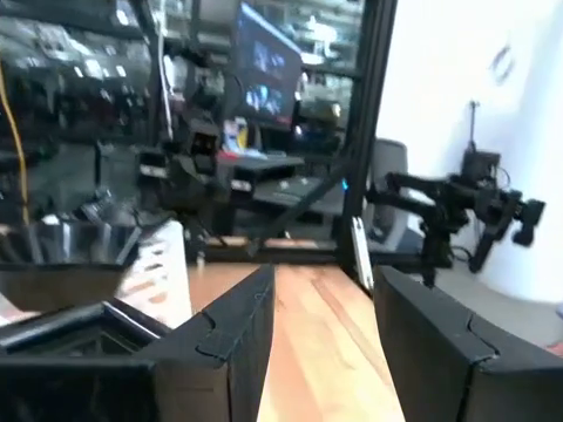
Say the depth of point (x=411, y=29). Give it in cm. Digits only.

322

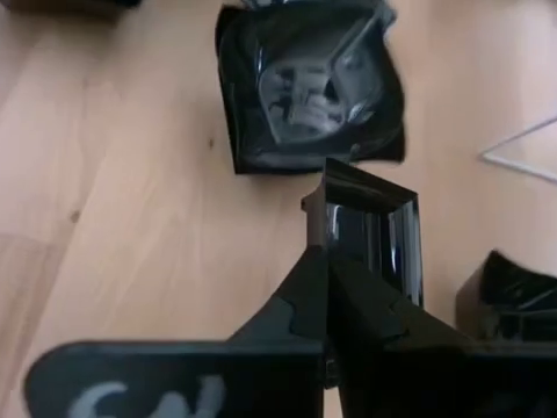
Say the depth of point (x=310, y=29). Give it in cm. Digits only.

19

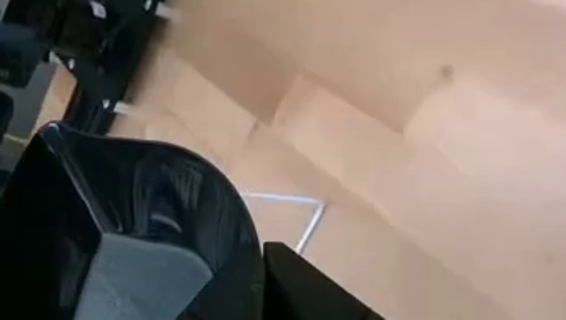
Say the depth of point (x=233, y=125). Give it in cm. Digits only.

44

